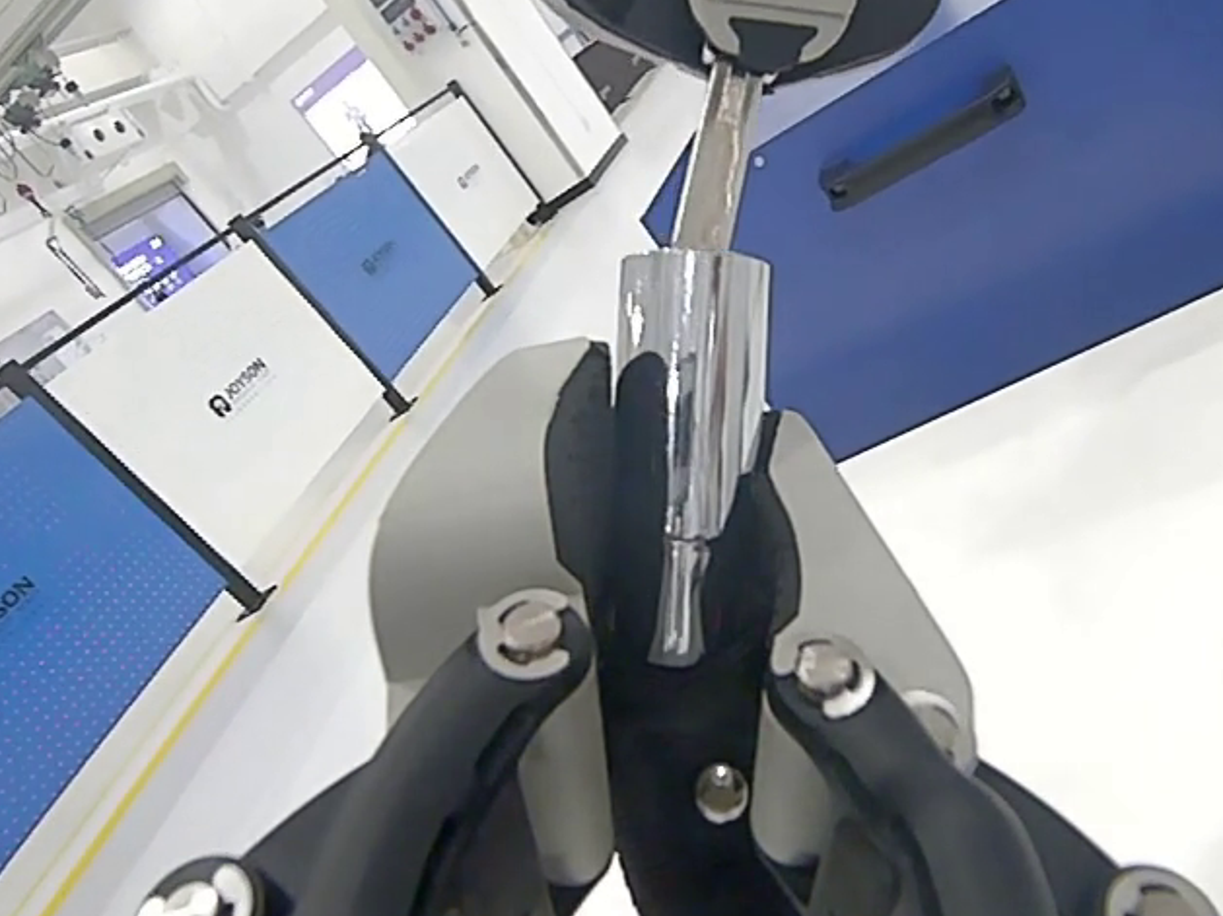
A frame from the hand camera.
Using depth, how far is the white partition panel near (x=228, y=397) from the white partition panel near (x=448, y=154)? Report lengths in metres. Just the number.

2.796

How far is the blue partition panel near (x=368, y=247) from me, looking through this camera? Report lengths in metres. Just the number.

5.097

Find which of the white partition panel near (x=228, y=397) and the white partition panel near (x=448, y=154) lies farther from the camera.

white partition panel near (x=448, y=154)

